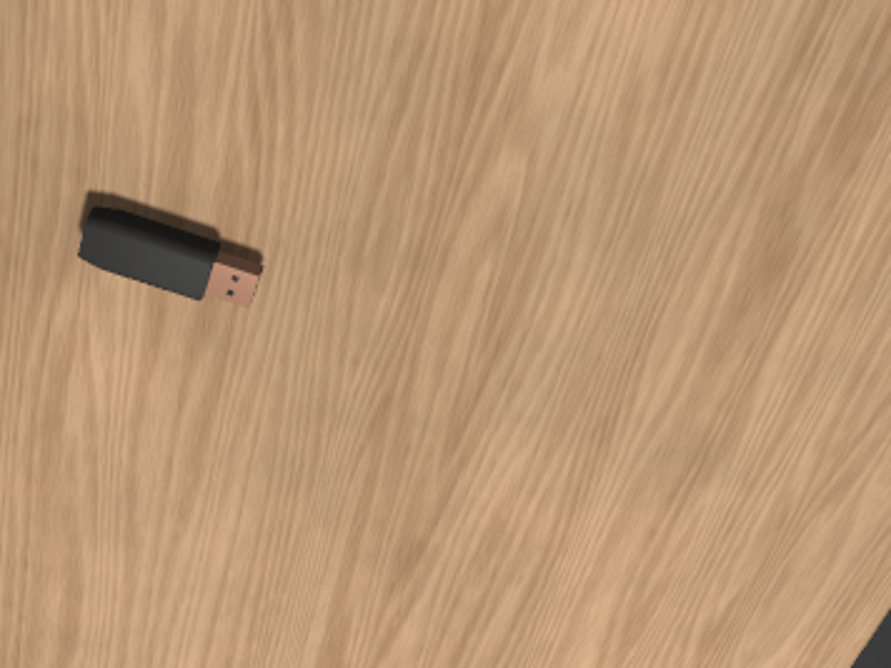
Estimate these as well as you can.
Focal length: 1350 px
<question>How far in front of the end effector tip, along its axis, is the plug?</question>
<answer>The forward offset of the plug from the gripper's fingertips along the gripper's pointing direction is 0.180 meters.</answer>
<question>Relative to the TCP, is the plug off to the right?</question>
<answer>no</answer>
<question>find the forward offset of the spot at pixel (11, 53) from the fingertips along the gripper's pointing direction</question>
<answer>For the fingertips to be even with the spot at pixel (11, 53), the arm must advance 0.192 meters.</answer>
<question>How much do the fingers need to go left or right to get in line with the spot at pixel (11, 53)?</question>
<answer>Measured left/right from the fingertips, the spot at pixel (11, 53) sits 0.131 meters to the left.</answer>
